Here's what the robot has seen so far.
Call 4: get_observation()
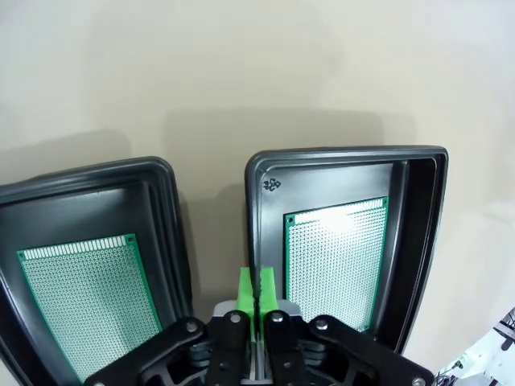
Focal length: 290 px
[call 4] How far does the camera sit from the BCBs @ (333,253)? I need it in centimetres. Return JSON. {"estimate_cm": 17.1}
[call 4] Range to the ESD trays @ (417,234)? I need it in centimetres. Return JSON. {"estimate_cm": 16.8}
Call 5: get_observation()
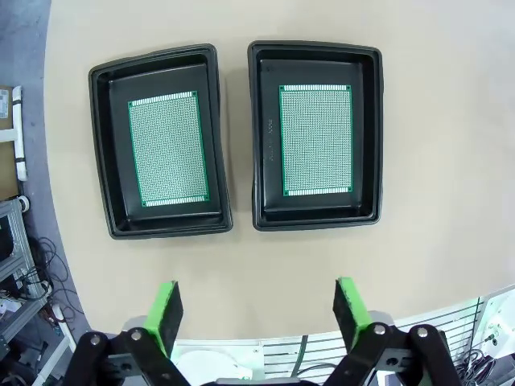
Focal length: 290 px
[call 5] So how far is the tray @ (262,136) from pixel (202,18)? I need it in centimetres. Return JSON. {"estimate_cm": 14.8}
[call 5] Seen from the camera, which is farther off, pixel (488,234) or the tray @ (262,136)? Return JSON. {"estimate": "pixel (488,234)"}
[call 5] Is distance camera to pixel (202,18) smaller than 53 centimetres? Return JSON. {"estimate": true}
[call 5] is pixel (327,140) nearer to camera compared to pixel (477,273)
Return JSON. {"estimate": true}
